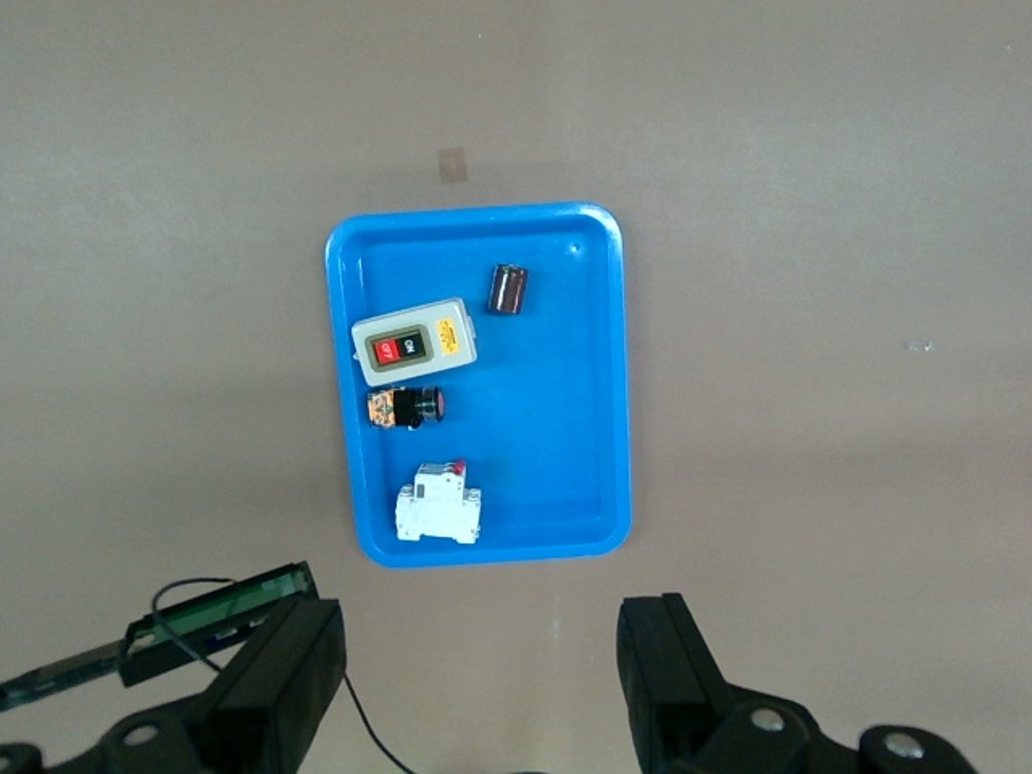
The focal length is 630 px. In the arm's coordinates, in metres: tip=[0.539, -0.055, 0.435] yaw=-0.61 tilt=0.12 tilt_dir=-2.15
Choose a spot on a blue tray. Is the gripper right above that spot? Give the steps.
Blue tray: pixel (536, 420)
Spot straight below the gripper: (508, 363)
Offset right in the image ≈ 0.025 m
Offset up in the image ≈ -0.055 m
Image right, in the arm's axes = (cos(yaw), sin(yaw)) = (cos(-0.61), sin(-0.61)) = (0.820, -0.573)
Image up, in the arm's axes = (-sin(yaw), cos(yaw)) = (0.573, 0.820)
Move = offset right × image right + offset up × image up = 0.025 × (0.820, -0.573) + (-0.055) × (0.573, 0.820) = (-0.011, -0.059) m
Target = tip + move = (0.539, -0.055) + (-0.011, -0.059) = (0.528, -0.114) m
Distance to move = √((-0.011)² + (-0.059)²) = 0.060 m
Lined up (within 0.02 m)? 0.060 ≥ 0.02, so no
